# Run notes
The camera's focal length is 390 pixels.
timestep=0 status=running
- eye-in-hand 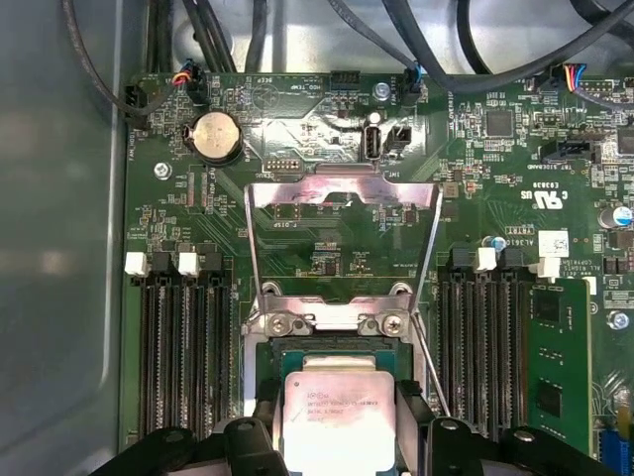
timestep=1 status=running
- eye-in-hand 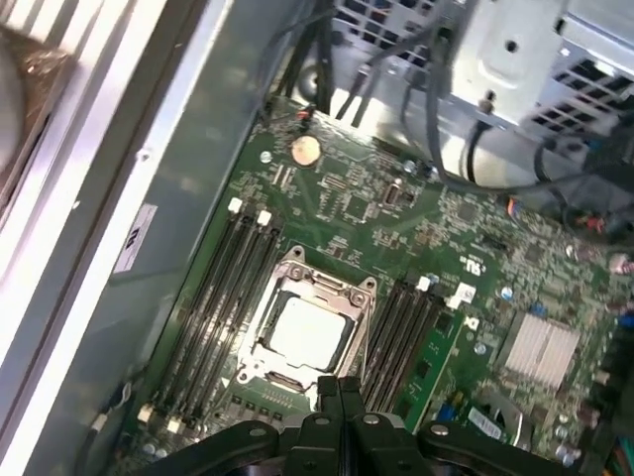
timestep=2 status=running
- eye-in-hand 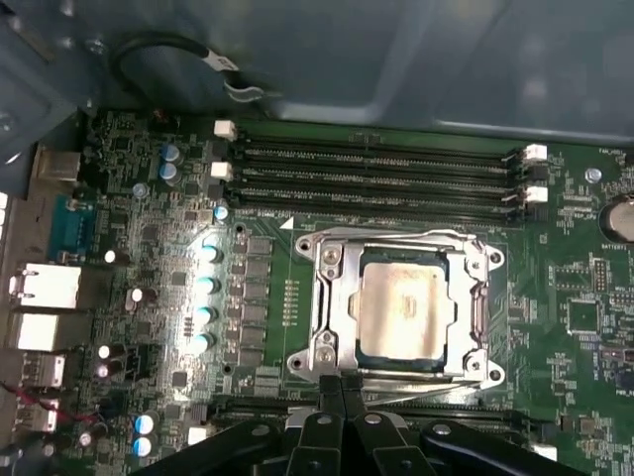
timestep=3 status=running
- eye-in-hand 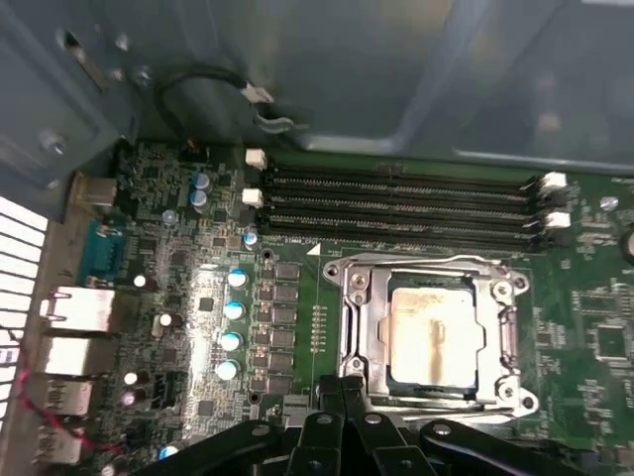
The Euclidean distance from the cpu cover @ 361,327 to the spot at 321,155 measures 9.0 cm.
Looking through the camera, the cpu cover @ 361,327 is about 18.1 cm away.
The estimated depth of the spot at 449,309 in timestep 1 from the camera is 26.1 cm.
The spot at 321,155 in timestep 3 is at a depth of 20.6 cm.
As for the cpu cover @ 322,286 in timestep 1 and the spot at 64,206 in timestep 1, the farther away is the cpu cover @ 322,286 in timestep 1.
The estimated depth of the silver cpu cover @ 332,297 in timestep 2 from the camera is 18.2 cm.
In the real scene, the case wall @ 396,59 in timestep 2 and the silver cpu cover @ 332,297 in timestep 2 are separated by 10.3 cm, point to point.
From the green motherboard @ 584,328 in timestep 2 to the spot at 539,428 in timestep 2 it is 5.8 cm.
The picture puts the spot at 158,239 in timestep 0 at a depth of 16.7 cm.
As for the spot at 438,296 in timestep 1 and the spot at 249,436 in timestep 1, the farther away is the spot at 438,296 in timestep 1.
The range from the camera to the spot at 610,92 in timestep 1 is 22.6 cm.
